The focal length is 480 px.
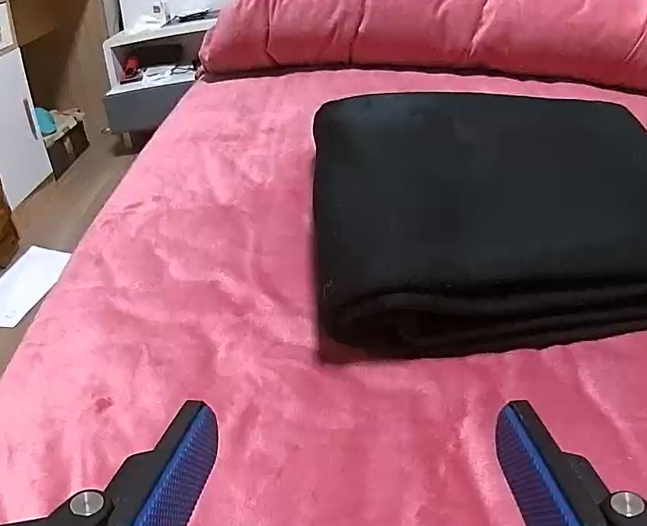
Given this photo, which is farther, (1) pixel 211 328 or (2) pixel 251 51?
(2) pixel 251 51

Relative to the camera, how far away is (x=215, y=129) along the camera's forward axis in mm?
568

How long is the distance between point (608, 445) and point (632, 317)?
3.68 inches

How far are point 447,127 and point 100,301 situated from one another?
0.948ft

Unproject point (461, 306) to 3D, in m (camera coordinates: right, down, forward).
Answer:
(0.071, 0.022, 0.239)

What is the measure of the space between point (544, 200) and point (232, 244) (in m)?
0.227

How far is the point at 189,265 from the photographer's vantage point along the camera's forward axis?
1.158ft

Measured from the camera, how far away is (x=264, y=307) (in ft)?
1.015

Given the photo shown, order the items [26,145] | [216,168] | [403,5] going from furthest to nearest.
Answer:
[26,145] > [403,5] > [216,168]

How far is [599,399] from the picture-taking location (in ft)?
0.765

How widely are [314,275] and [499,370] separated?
140 mm

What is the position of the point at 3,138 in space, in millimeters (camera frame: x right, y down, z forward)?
(-996, -387, 1207)

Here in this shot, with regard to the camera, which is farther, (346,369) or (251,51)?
(251,51)

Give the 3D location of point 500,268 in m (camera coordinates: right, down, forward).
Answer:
(0.090, 0.003, 0.232)

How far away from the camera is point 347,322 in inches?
9.58

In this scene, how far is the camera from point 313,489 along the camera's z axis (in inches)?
8.18

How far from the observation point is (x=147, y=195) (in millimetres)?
457

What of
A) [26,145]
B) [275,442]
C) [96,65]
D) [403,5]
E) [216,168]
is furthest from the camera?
[96,65]

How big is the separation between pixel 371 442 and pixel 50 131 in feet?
6.025

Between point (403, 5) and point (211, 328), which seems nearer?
point (211, 328)

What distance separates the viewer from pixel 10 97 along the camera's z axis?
1.207m

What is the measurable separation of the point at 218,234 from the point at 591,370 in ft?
0.953

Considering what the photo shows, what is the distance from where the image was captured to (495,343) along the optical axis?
266 mm
